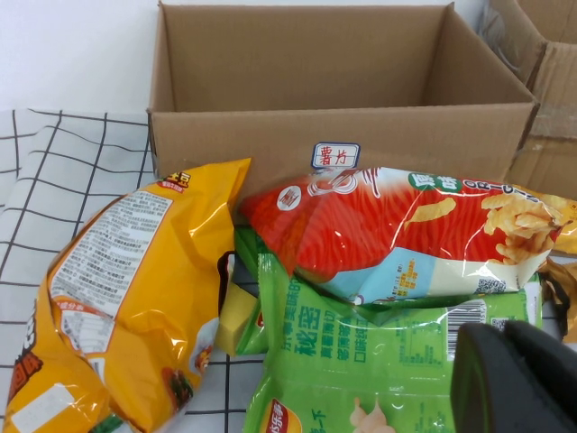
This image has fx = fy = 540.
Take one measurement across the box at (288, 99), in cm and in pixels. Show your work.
Real span: about 30.1 cm
Opposite edges: (151, 98), (533, 101)
Apparent span = sqrt((533 - 151)^2 + (101 - 98)^2) = 382 px
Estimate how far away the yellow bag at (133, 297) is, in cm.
34.7
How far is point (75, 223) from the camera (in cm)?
52.6
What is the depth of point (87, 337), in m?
0.31
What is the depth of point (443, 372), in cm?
33.1
